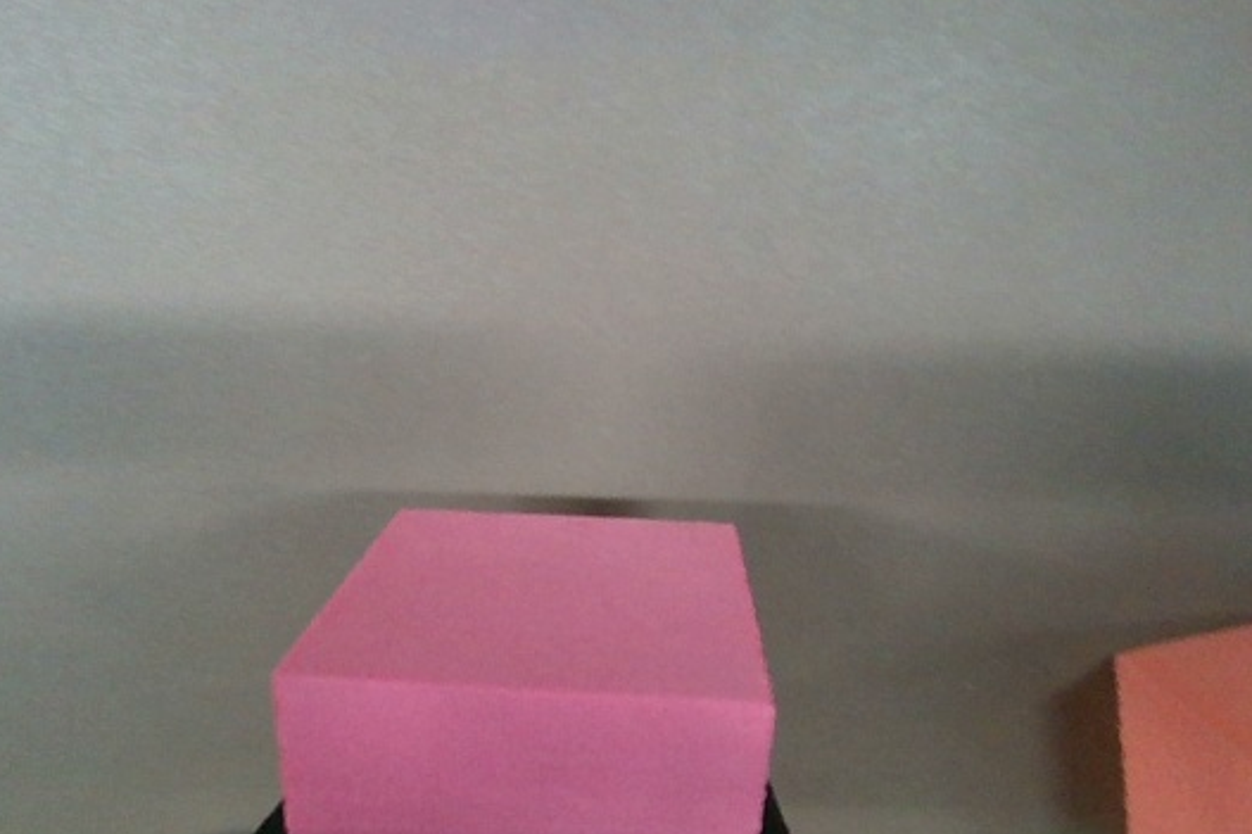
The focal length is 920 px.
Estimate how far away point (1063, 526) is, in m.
0.204
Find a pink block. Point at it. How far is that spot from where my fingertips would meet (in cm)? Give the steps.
Where the fingertips would meet: at (541, 812), depth ≈ 16.4 cm
Pink block: at (526, 716), depth ≈ 11.7 cm
Forward = object depth - fingertip depth = 11.7 - 16.4 = -4.7 cm
Right of the fingertips ≈ 0.1 cm
Down from the fingertips ≈ -3.0 cm
Distance = sqrt(forward^2 + right^2 + down^2) = sqrt((-4.7)^2 + 0.1^2 + (-3.0)^2) = 5.6 cm
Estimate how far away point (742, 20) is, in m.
0.178
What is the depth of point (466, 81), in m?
0.180
